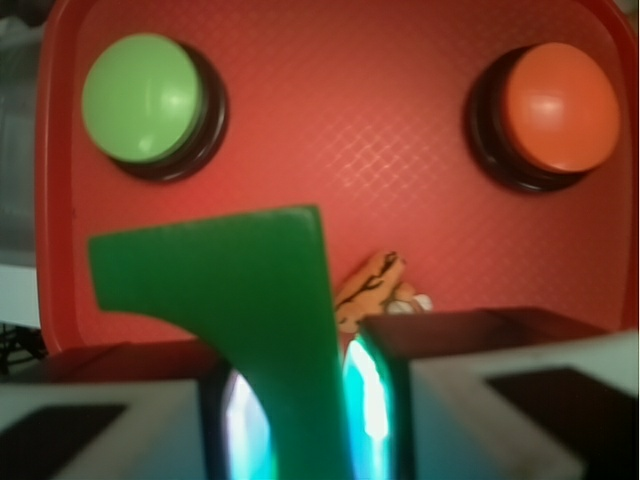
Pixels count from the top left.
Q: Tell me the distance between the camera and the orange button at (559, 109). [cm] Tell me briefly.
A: Around 15.3 cm.
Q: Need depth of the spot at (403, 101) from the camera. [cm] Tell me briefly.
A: It's 19.1 cm away.
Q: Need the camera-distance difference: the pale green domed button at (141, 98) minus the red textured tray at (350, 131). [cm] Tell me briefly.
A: Just about -2.6 cm.
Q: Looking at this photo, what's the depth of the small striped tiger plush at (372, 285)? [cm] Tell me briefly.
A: Around 17.8 cm.
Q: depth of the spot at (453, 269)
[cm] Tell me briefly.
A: Roughly 19.6 cm from the viewpoint.
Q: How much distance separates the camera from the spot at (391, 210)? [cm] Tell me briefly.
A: The spot at (391, 210) sits about 19.6 cm away.
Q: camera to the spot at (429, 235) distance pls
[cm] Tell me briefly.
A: Approximately 19.5 cm.
